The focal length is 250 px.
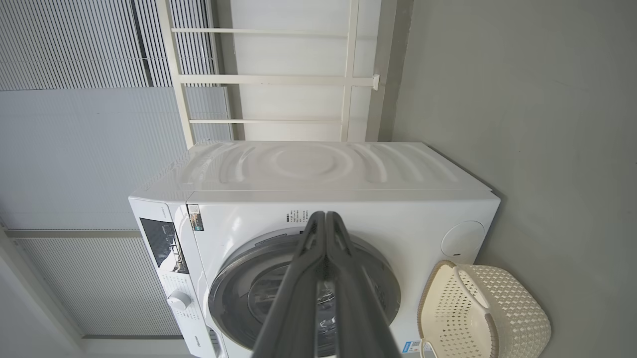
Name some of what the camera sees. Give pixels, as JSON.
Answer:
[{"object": "basket", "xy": [512, 298]}]

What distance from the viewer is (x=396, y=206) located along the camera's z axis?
45.9cm
